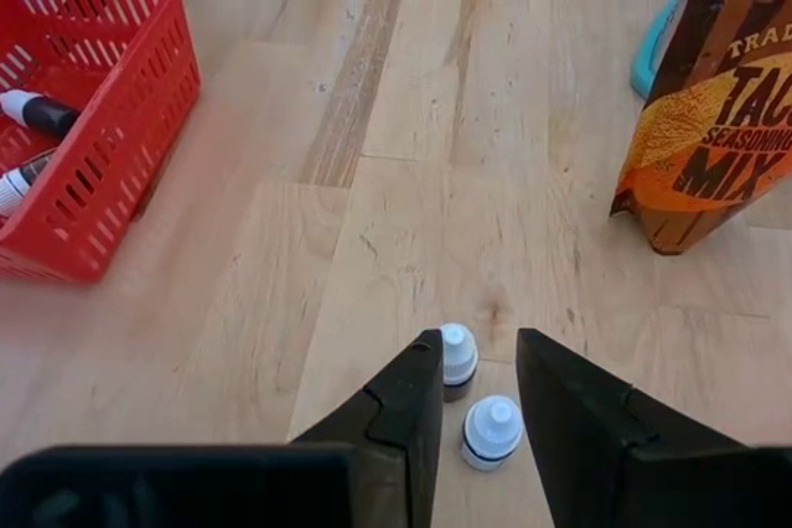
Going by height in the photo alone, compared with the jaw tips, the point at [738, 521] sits lower.
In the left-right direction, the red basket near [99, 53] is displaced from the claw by 19 cm to the left.
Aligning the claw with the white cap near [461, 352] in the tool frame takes 0 cm to the left and 2 cm down.
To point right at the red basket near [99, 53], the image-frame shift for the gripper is up.
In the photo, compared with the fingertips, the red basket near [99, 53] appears higher.
